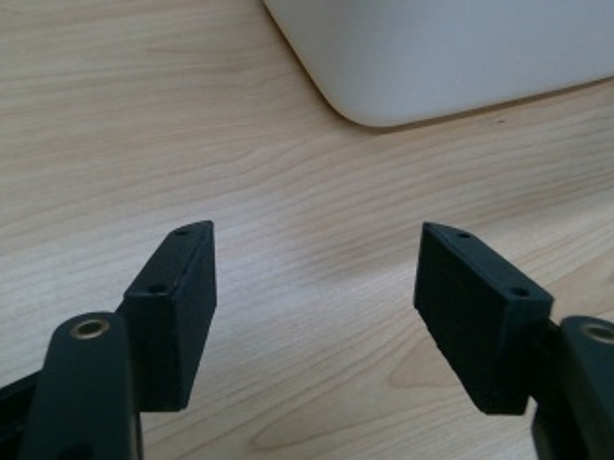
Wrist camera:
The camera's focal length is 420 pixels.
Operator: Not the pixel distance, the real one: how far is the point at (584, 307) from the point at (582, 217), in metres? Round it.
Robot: 0.05 metres
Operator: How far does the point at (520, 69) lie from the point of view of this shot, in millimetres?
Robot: Close to 233 millimetres.
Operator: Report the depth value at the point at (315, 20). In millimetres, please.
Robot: Roughly 210 millimetres.
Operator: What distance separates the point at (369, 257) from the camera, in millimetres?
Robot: 196 millimetres from the camera.
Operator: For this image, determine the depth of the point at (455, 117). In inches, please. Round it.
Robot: Estimated at 10 inches.
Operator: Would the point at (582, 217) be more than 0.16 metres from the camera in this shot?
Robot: yes
